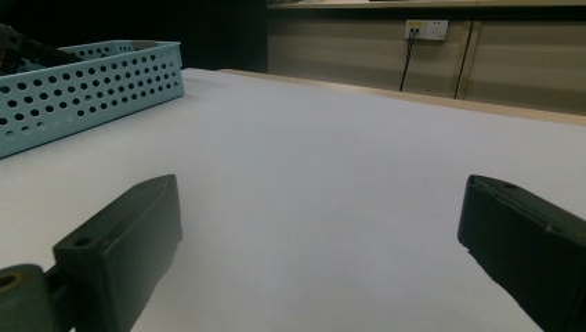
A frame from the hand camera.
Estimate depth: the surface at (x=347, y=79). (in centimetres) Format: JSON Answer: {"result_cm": 157.8}
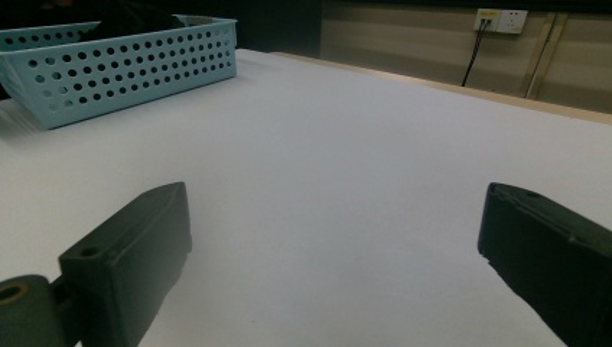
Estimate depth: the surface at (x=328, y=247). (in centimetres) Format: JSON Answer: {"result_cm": 19.8}
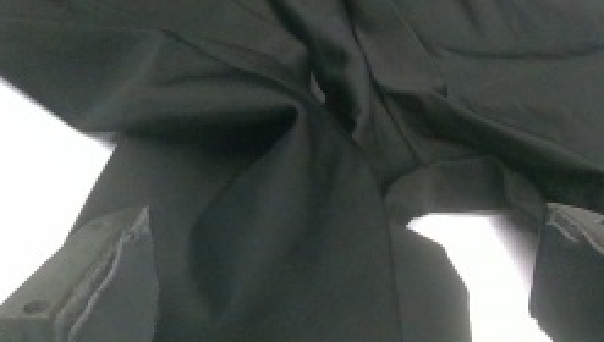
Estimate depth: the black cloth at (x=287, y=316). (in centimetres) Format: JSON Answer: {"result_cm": 15.4}
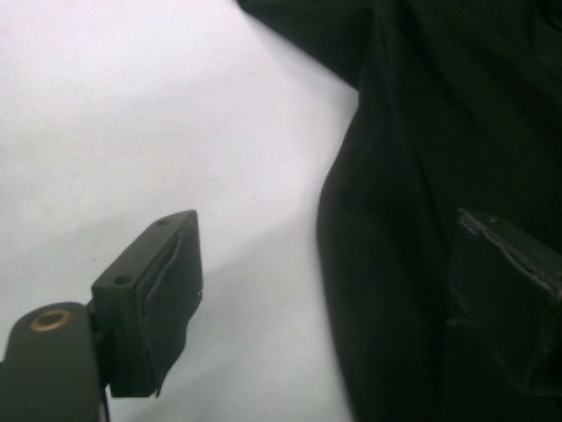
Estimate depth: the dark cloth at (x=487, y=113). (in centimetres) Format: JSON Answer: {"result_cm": 16.6}
